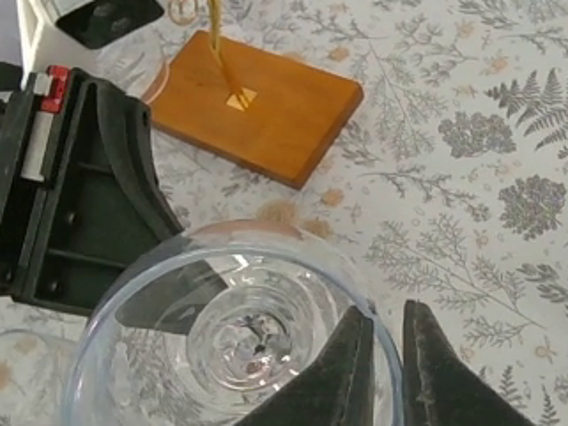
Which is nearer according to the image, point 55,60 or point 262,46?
point 55,60

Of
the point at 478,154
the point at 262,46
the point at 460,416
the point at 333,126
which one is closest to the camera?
the point at 460,416

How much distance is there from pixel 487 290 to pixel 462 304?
0.92 inches

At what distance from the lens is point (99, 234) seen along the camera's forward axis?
315mm

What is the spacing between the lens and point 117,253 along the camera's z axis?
31.3cm

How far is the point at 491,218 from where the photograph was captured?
57.9 cm

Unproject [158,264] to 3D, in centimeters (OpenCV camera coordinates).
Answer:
(-3.4, 1.4, 19.9)

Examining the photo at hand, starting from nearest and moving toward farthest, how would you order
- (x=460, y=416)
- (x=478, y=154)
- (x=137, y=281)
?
(x=460, y=416)
(x=137, y=281)
(x=478, y=154)

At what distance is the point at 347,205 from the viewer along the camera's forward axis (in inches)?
24.86

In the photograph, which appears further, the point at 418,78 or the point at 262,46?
the point at 262,46

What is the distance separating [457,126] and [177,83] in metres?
0.295

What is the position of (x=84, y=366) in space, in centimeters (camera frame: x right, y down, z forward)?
(-5.2, 4.0, 19.1)

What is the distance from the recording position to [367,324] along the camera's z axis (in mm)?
125

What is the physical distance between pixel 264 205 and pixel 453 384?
570 millimetres

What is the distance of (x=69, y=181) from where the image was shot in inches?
12.16

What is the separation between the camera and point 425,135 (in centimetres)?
64.2

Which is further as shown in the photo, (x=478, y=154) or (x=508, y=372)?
(x=478, y=154)

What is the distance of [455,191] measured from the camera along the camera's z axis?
602 mm

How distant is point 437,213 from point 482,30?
0.213 m

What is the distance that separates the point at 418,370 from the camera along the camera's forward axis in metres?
0.100

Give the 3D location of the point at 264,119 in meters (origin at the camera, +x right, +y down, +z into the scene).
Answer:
(-0.017, -0.090, 0.687)

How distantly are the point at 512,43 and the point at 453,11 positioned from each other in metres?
0.078

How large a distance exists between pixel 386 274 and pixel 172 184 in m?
0.243
